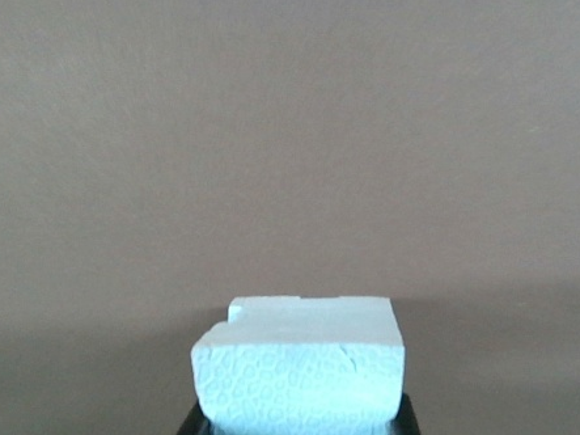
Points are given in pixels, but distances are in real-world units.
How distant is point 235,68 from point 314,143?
0.049 metres

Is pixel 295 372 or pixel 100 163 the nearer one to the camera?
pixel 295 372

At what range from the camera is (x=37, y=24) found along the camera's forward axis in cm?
23.7

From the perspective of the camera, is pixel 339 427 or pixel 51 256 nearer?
pixel 339 427

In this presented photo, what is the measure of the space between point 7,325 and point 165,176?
10.6cm

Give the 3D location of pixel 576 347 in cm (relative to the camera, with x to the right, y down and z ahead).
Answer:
(14.1, 6.4, 23.5)

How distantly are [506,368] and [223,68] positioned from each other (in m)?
0.196

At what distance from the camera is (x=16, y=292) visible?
0.809 ft

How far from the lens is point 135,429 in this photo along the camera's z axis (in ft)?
0.815

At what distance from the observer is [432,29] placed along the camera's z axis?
229 millimetres

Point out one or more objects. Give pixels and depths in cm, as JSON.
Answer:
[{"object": "block", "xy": [299, 366], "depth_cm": 13.3}]

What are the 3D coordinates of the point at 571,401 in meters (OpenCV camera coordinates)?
(0.140, 0.092, 0.237)

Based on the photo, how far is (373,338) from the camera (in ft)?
0.455

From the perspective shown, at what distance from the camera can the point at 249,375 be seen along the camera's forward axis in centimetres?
13.4

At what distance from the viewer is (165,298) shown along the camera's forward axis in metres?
0.243

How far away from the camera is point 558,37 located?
226 mm

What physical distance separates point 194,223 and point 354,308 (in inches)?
3.47
